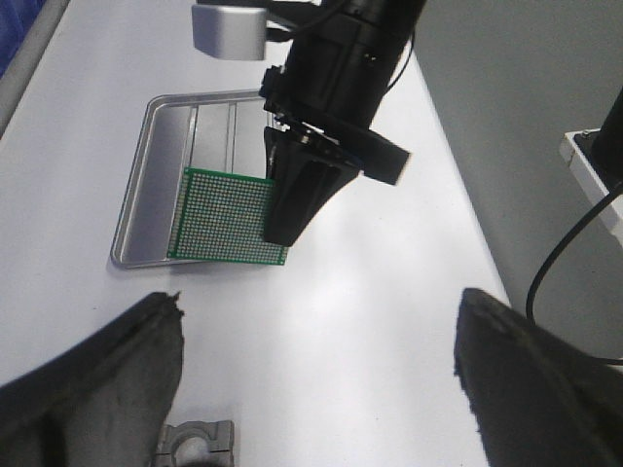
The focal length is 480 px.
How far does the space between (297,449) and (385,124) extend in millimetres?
338

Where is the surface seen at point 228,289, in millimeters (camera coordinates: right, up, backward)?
(-71, -65, -400)

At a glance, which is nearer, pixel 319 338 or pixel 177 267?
pixel 319 338

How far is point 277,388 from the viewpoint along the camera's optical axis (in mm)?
347

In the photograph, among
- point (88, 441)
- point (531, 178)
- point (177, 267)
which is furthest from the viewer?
point (531, 178)

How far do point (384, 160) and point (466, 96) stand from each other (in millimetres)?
1512

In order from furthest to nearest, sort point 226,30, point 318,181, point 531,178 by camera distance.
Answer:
point 531,178, point 318,181, point 226,30

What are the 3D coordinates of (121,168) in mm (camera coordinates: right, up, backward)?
(-198, 45, -496)

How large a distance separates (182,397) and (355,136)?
0.226 metres

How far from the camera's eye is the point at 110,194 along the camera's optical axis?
18.70 inches

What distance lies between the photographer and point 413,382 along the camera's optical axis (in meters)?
0.345

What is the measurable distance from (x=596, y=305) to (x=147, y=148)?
110.5cm

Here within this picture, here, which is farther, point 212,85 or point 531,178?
point 531,178

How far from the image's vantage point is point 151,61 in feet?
2.035

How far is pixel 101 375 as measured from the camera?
0.075 metres

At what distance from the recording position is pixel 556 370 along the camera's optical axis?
7.3 centimetres

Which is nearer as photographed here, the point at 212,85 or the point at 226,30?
the point at 226,30

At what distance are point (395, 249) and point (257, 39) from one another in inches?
9.34

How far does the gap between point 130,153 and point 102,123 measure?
0.067 m

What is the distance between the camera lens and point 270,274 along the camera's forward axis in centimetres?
40.7

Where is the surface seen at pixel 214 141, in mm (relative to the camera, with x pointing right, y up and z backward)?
(-105, 76, -514)

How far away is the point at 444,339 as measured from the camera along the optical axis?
36.4 cm

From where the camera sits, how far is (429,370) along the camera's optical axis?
35.0 cm
